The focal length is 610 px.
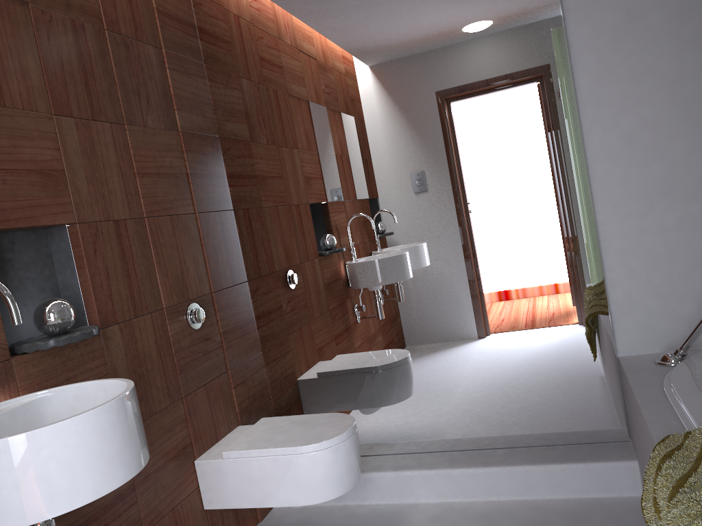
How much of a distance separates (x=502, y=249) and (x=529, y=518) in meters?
0.97

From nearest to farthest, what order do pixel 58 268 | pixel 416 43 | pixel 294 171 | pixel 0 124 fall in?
1. pixel 0 124
2. pixel 58 268
3. pixel 416 43
4. pixel 294 171

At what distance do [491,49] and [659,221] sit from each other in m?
0.87

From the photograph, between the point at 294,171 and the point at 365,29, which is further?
the point at 294,171

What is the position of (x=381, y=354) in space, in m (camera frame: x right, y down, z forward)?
(0.13, 0.38, 2.52)

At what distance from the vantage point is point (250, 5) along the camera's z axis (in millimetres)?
2505

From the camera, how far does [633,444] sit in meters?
2.20

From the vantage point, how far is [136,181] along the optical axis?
2.06 m

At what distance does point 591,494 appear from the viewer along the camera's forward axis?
85.8 inches

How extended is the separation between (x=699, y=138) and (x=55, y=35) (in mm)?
2116

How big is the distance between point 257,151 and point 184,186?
0.39 m

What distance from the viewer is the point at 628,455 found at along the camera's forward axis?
2.17 meters

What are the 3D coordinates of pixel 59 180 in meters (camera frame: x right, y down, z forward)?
(-0.83, -0.24, 1.74)

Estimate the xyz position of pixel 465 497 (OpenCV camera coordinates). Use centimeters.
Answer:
(44, 90, 232)

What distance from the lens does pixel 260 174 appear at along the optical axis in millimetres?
2586

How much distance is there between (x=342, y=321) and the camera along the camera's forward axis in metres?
2.56

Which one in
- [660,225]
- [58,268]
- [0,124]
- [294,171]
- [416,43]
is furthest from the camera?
[294,171]

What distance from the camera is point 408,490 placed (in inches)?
94.1

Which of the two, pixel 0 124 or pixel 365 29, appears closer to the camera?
pixel 0 124

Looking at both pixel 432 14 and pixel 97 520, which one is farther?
pixel 432 14

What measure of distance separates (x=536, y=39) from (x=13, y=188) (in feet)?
5.83

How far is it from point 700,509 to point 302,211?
1.79 meters

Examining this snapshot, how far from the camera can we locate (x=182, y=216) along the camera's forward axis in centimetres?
228
